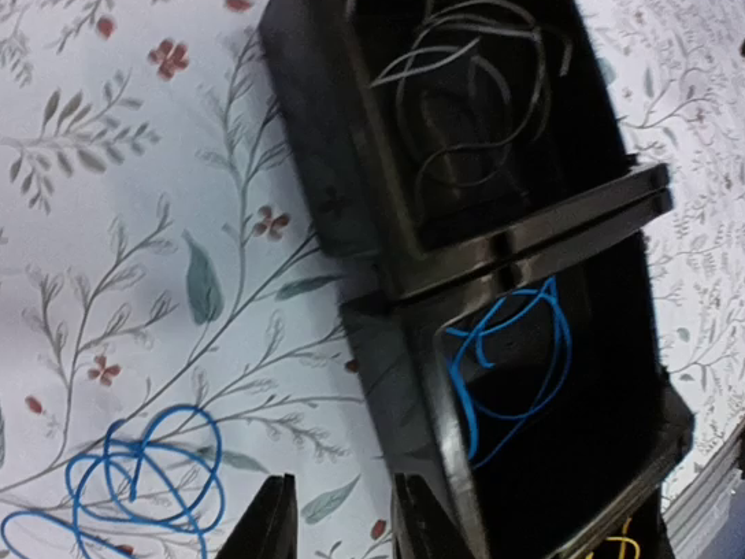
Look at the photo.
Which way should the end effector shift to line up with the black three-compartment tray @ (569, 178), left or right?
right
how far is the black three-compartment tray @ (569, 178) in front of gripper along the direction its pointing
163 mm
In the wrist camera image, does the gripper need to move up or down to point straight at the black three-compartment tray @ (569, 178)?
up
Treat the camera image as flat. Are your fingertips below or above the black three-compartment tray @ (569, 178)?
below
